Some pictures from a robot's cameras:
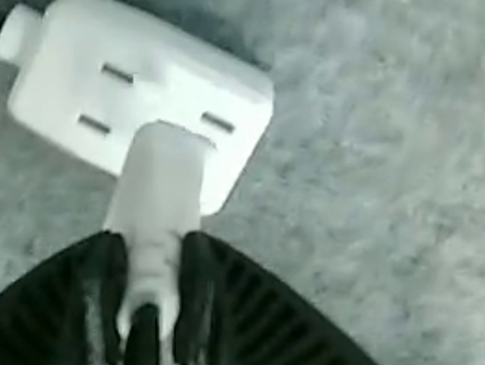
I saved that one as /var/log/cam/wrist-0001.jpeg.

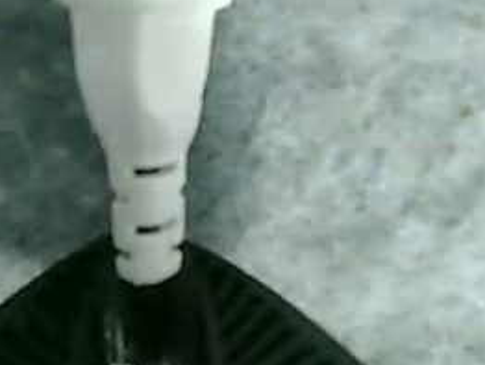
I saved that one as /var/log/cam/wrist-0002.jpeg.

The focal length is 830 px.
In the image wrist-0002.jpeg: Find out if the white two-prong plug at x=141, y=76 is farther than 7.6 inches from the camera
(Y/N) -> N
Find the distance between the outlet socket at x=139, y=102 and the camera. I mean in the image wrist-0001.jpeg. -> About 6.4 inches
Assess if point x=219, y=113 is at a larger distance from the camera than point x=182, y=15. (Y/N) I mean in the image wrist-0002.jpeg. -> Y
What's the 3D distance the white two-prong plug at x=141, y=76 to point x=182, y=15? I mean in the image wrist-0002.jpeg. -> About 0.3 inches
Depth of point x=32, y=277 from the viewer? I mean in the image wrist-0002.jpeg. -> About 4.7 inches
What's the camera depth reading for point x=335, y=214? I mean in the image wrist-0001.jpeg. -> About 7.5 inches
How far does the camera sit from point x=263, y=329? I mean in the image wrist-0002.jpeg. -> About 4.1 inches
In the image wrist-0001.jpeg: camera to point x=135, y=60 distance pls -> About 6.3 inches
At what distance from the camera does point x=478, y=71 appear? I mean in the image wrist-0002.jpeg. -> About 4.3 inches
